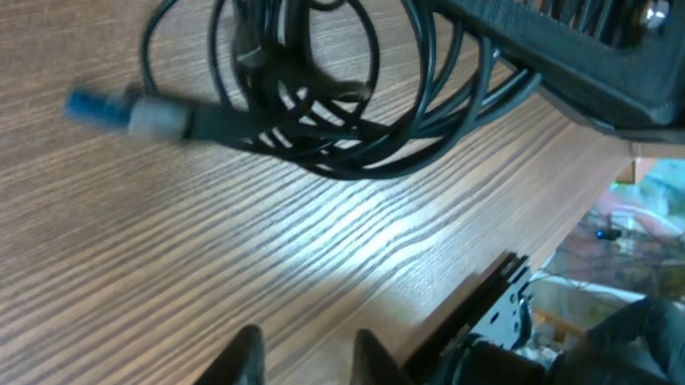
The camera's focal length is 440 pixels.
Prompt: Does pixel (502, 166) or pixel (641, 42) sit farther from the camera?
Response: pixel (502, 166)

